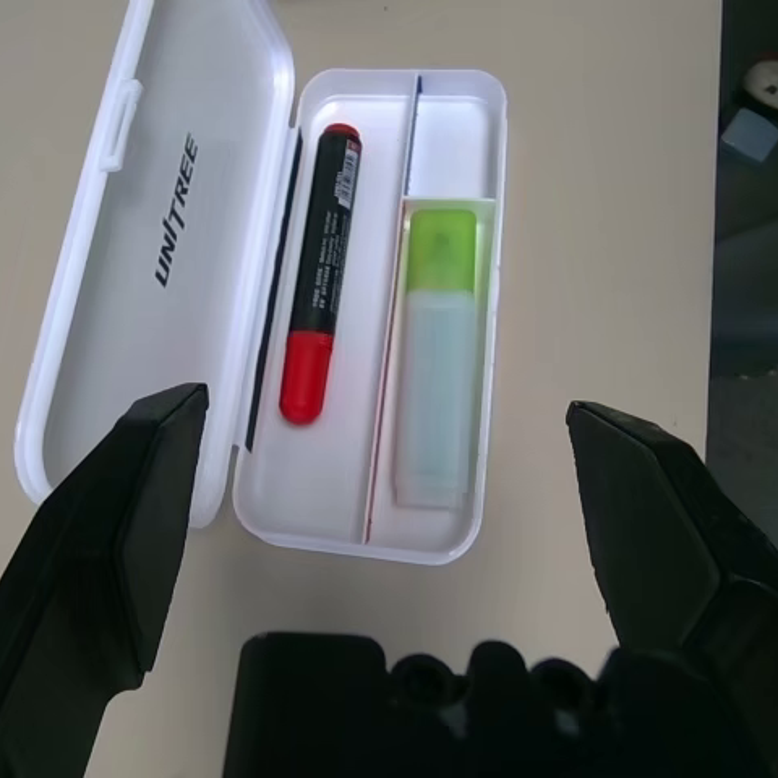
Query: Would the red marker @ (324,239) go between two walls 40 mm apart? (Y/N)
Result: Y
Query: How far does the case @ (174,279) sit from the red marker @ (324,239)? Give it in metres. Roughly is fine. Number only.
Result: 0.07
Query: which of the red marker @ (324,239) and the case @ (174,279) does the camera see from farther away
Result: red marker
